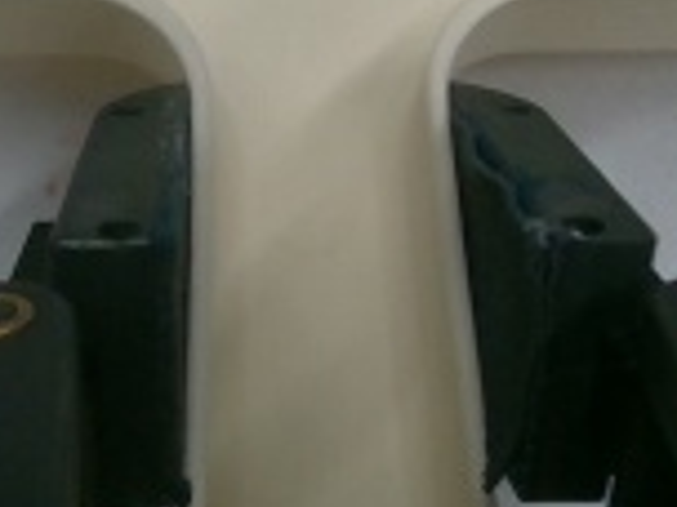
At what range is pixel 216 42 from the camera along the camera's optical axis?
4.44 inches

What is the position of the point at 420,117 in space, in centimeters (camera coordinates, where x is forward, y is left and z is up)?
(10.1, -0.8, 1.4)

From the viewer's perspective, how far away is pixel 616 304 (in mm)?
75

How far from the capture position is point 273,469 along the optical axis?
0.319 ft

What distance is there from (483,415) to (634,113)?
2.43 inches

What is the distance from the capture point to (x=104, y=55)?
0.107 metres

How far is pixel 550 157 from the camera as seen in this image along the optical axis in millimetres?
86

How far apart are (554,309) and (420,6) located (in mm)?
54

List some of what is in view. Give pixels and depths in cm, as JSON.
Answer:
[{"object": "dustpan handle", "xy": [327, 366], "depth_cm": 10.1}]

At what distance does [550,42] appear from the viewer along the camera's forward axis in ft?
0.367

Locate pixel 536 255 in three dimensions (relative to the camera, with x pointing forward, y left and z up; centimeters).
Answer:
(7.4, -1.5, 0.0)

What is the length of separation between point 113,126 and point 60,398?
0.121 feet

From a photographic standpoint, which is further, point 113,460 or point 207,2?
point 207,2

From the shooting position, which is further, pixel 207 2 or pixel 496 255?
pixel 207 2

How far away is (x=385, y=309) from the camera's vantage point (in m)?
0.103

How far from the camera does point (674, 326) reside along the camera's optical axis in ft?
0.230

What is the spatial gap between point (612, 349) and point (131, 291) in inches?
1.45
